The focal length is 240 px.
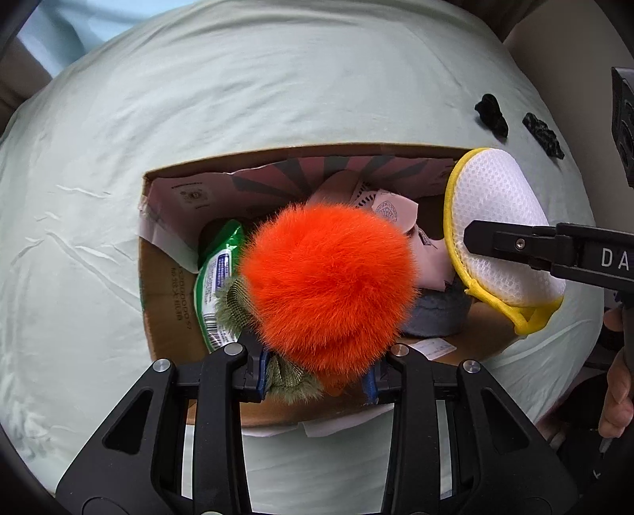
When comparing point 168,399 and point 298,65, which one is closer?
point 168,399

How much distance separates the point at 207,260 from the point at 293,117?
182 millimetres

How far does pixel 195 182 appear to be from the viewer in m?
0.14

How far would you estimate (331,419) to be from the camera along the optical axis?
0.12 meters

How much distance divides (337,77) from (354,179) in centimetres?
20.2

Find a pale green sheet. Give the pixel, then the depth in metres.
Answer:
(277, 87), 0.254 metres

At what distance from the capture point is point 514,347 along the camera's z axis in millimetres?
218

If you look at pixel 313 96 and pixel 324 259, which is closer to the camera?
pixel 324 259

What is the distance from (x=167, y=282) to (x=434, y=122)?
1.137 feet

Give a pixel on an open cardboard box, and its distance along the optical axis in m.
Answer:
[167, 285], 0.141 m

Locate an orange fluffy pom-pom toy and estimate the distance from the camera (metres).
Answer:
(329,285), 0.063 metres

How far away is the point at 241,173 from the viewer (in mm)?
143

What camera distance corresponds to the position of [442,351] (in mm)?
150

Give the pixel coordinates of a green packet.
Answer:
[218,285]

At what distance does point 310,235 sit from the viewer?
72 millimetres

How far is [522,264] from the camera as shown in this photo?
0.266 ft

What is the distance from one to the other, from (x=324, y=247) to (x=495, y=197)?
10.2cm

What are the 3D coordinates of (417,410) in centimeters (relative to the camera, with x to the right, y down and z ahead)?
(2.6, 4.2, 4.8)

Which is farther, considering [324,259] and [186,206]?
[186,206]

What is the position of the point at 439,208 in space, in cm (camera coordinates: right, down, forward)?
(12.8, -4.0, 22.8)

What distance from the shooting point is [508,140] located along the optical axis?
0.29m

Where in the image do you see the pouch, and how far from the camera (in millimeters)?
[497,191], 101 millimeters
